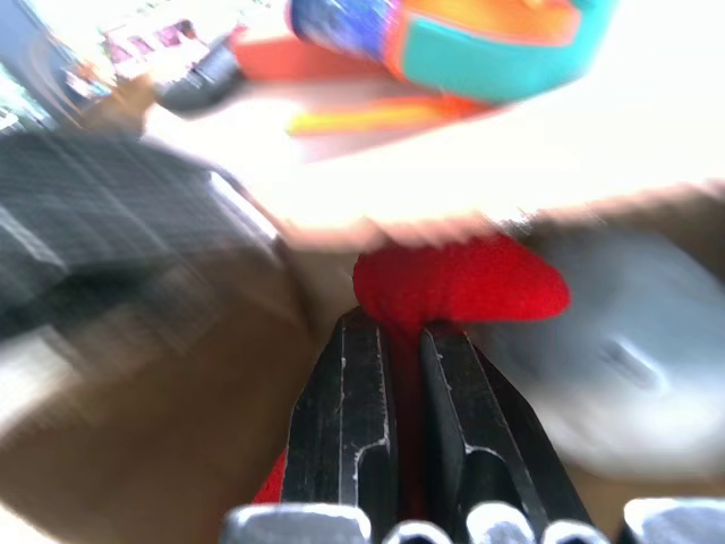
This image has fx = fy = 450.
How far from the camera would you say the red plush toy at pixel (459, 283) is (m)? 0.085m
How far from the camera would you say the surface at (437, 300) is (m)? 0.084m
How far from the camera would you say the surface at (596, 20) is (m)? 0.103m
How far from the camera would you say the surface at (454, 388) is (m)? 0.065m
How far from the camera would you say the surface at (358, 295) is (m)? 0.084m
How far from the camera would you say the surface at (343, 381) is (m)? 0.066m
